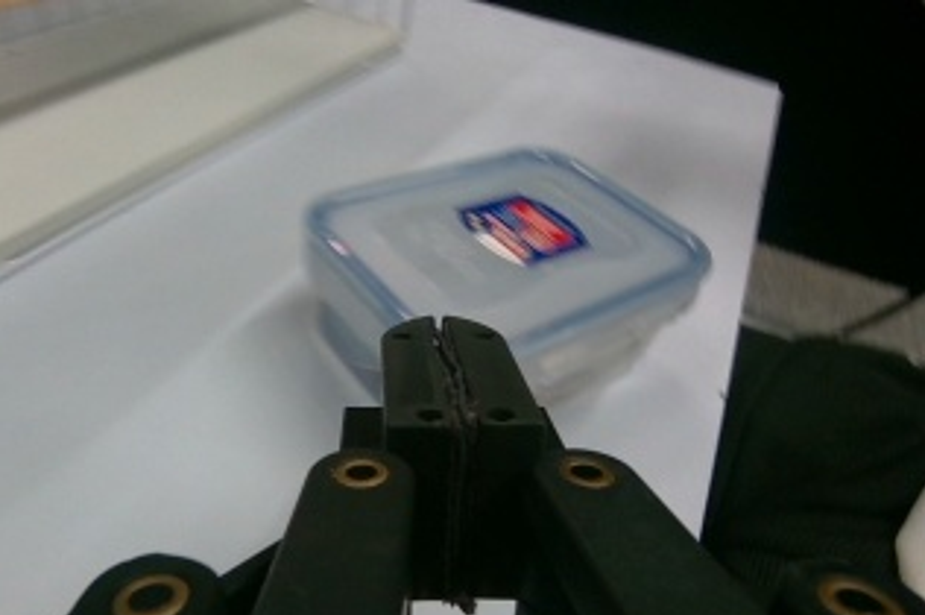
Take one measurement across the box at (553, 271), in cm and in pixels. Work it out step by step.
True span ≈ 13.9 cm
Endpoints: (319, 323), (699, 239)
Apparent span = sqrt((699 - 319)^2 + (323 - 239)^2) = 389 px
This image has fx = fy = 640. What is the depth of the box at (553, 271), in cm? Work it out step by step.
Distance = focal length * true span / apparent span = 640 * 13.9 / 389 = 22.9 cm
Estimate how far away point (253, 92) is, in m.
0.360
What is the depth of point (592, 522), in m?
0.063
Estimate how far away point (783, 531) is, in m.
0.261
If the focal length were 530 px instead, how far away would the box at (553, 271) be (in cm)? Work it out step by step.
Distance = focal length * true span / apparent span = 530 * 13.9 / 389 = 18.9 cm
